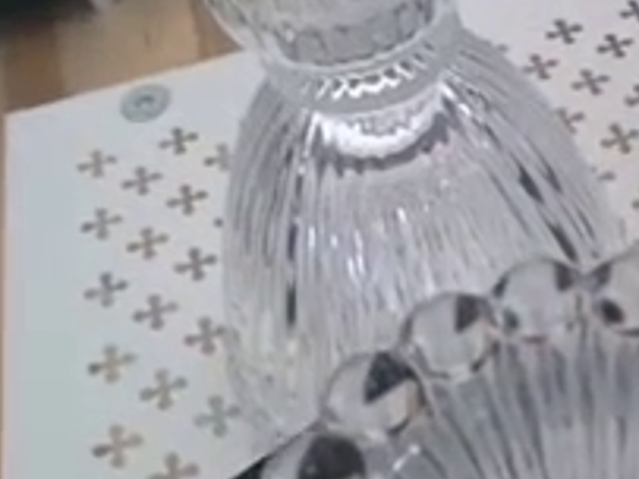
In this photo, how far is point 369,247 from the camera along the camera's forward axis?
13.2 centimetres

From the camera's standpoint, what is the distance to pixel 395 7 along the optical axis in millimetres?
110

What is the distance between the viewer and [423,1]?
0.368ft

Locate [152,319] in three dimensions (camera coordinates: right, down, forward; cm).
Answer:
(-2.7, 1.4, 18.3)

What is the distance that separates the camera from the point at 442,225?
0.427 ft

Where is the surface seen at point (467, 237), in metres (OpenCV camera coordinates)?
(0.019, 0.000, 0.130)

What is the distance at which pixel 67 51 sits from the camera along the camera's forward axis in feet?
1.63

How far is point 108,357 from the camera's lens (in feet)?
0.59

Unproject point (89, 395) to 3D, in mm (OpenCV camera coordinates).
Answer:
(-36, 25, 176)

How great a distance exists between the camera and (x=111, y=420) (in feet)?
0.56

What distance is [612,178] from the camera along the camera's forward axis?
0.18m

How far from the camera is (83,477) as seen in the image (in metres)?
0.17
